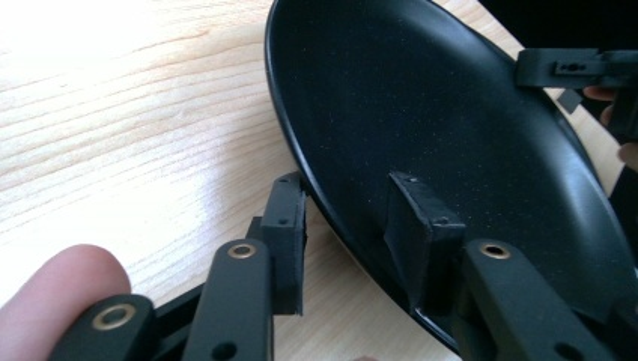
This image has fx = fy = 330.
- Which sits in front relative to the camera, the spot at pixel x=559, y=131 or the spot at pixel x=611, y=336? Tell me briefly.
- The spot at pixel x=611, y=336.
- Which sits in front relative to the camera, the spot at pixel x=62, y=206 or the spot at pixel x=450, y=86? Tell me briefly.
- The spot at pixel x=62, y=206.
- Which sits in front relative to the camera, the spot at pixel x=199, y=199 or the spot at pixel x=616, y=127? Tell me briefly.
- The spot at pixel x=199, y=199.
